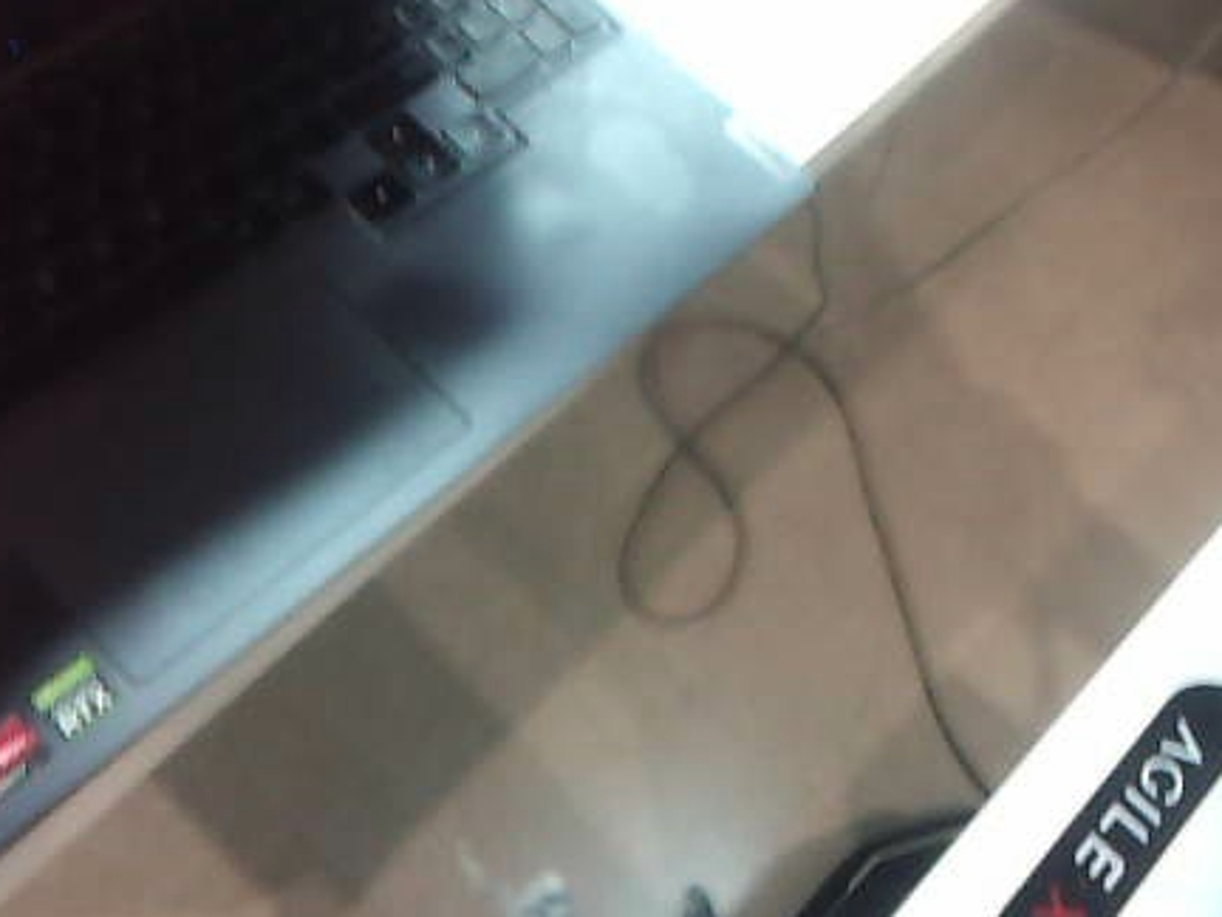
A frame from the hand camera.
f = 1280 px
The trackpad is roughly 11.6 cm across.
